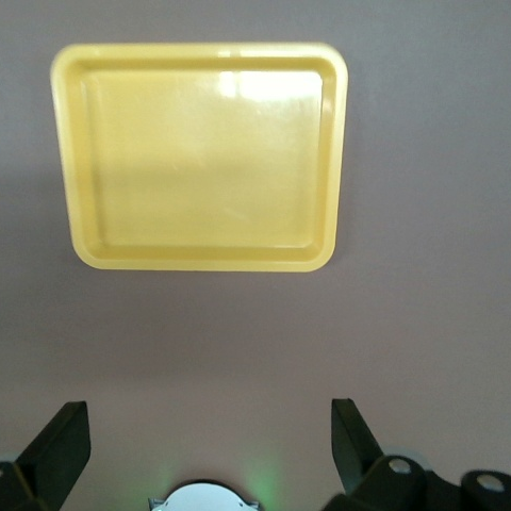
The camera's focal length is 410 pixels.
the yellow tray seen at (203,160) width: 33.3 cm
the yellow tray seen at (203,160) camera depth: 51.3 cm
